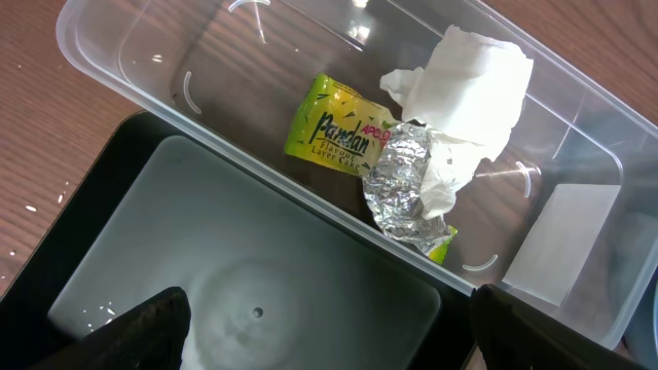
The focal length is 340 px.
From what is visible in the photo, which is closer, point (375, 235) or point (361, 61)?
point (375, 235)

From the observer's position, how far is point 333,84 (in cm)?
21.3

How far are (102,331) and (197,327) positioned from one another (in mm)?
193

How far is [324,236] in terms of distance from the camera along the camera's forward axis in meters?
0.250

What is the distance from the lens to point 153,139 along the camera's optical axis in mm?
228

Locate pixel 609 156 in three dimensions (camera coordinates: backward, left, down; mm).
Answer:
(-214, -179, -19)

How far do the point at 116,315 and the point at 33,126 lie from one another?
14.1 cm

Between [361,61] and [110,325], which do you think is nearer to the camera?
[110,325]

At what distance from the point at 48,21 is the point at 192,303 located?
0.221 meters

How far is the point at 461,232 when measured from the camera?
0.267 m

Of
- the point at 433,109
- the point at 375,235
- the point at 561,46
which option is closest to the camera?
the point at 375,235

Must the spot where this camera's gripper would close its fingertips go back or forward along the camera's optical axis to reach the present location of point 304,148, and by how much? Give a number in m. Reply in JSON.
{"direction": "forward", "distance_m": 0.127}

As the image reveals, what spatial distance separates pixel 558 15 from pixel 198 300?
1.226ft

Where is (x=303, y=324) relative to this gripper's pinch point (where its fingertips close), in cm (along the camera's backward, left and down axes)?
(-15.3, 2.0, 7.0)

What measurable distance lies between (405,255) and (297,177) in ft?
0.345

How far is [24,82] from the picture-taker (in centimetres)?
22.6

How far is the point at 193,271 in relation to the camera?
9.35 inches

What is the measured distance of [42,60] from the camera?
8.98 inches

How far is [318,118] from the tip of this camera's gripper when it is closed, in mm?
145

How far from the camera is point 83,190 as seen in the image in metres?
0.197

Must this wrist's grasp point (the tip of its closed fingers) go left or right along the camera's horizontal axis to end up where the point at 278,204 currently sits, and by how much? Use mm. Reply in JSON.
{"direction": "left", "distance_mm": 38}

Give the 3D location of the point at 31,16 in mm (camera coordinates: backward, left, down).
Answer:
(-228, 206, -116)

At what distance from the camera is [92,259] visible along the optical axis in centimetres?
22.8

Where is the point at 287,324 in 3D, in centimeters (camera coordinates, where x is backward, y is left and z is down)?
(-24.6, 3.3, 10.3)

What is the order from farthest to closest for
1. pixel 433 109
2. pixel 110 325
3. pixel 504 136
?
pixel 504 136 > pixel 433 109 > pixel 110 325

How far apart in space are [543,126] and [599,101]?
4.7 cm

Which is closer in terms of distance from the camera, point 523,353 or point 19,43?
point 523,353
